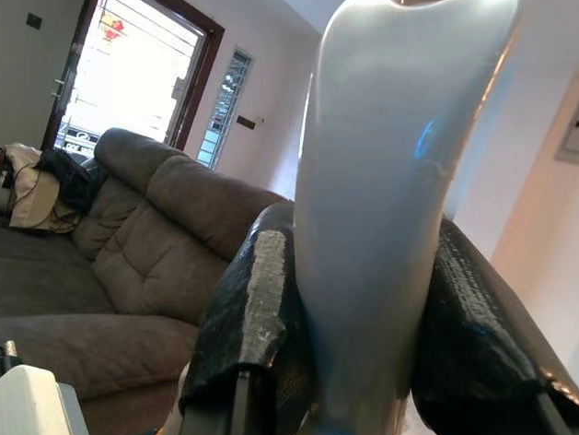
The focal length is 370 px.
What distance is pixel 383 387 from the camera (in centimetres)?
6.4

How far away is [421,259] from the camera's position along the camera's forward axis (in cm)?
5.6

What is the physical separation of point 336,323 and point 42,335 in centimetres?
95.6

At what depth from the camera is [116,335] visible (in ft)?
2.770

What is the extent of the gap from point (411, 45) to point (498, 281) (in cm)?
4.0

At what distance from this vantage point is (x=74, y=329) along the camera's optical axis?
2.758 ft

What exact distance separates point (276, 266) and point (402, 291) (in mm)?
20

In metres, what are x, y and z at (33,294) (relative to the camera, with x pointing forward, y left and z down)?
(0.922, 0.633, 0.190)

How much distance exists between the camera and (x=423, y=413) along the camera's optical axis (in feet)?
0.200

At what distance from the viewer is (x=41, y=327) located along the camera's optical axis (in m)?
0.830

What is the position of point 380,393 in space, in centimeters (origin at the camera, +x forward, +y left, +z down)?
(6.4, -1.6, 3.0)

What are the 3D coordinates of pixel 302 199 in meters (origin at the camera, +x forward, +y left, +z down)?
(0.059, -0.002, -0.003)

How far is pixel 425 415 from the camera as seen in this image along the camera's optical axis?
61 mm

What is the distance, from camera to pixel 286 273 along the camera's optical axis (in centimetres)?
5.8

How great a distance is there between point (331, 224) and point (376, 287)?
0.038 feet

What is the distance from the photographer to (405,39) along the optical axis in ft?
0.191
